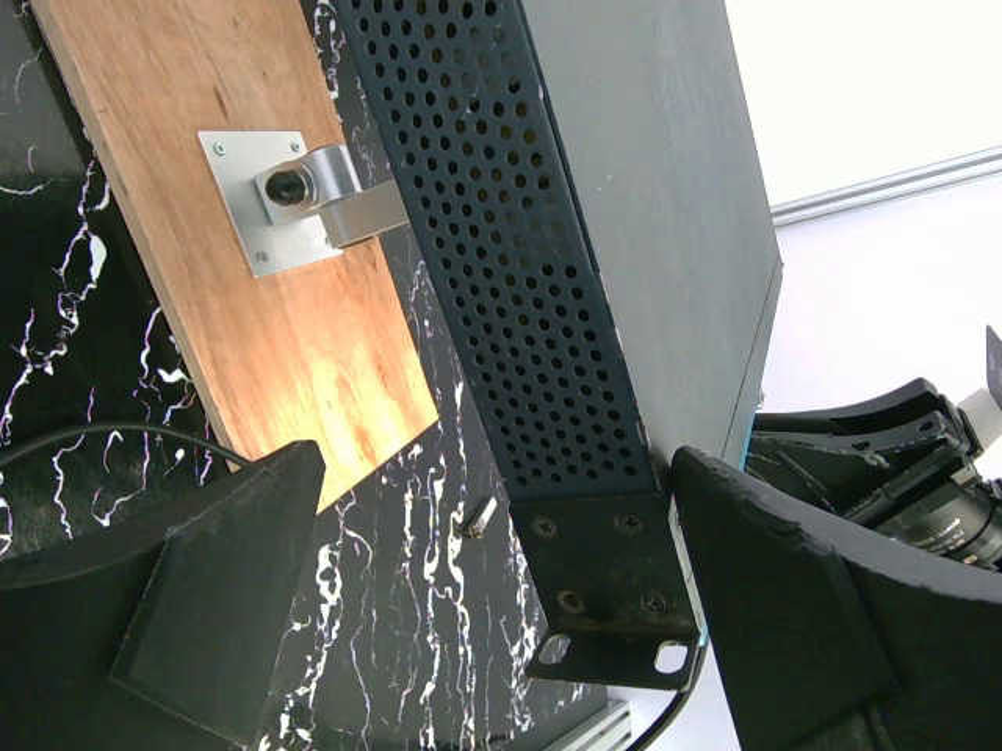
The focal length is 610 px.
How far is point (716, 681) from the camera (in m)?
0.885
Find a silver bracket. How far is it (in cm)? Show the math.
Location: (321, 212)
Edge pixels: (285, 132), (335, 255)
Span in the image = √((335 - 285)² + (255 - 132)²) = 133 px
Real span ≈ 9.9 cm
Distance from the camera = focal length · real span / span in the image = 610 · 9.9 / 133 = 45.4 cm
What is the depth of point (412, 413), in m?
0.557
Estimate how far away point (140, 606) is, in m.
0.076
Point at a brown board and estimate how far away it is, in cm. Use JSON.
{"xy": [301, 352], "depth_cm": 44.7}
